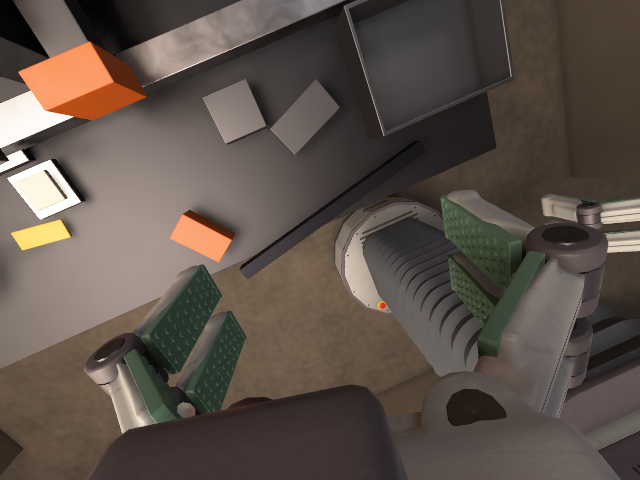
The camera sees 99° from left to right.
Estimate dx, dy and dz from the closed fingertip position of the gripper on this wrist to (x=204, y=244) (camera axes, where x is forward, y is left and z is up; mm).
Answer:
(440, 249, 8)

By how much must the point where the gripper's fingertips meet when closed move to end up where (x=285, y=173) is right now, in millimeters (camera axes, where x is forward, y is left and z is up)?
(471, 82, 166)

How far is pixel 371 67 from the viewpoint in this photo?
0.558 m

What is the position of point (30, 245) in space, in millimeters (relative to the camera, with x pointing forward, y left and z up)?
(562, 597, -11)

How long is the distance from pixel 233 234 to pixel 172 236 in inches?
4.78

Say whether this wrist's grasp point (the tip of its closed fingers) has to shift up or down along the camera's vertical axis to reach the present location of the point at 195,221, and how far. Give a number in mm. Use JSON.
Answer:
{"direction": "up", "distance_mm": 56}

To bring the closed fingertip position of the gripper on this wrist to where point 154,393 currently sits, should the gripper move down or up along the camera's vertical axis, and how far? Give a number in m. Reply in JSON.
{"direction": "down", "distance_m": 0.020}

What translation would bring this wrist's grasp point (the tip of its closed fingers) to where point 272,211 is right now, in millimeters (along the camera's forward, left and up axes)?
(492, 114, 83)

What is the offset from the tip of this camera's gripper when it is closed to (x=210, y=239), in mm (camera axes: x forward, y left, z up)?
(439, 236, 19)

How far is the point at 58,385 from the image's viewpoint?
5.015ft

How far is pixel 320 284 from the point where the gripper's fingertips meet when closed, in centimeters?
147.4

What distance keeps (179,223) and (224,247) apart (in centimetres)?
10.0

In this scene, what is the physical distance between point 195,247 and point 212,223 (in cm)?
6.4

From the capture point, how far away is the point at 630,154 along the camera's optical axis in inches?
51.50

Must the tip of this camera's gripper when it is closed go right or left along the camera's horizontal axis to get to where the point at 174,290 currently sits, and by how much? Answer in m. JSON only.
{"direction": "left", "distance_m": 0.066}

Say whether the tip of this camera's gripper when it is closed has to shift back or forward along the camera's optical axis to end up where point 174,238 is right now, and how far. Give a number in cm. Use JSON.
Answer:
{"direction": "forward", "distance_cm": 42.8}

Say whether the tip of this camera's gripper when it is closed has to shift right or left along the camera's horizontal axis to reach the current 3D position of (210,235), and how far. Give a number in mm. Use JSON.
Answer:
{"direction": "left", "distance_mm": 235}

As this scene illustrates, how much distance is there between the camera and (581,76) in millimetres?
1363

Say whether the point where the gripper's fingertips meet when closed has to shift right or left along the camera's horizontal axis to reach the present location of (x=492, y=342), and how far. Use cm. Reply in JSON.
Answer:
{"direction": "right", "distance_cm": 2.8}

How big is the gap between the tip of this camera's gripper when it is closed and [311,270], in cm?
143.0
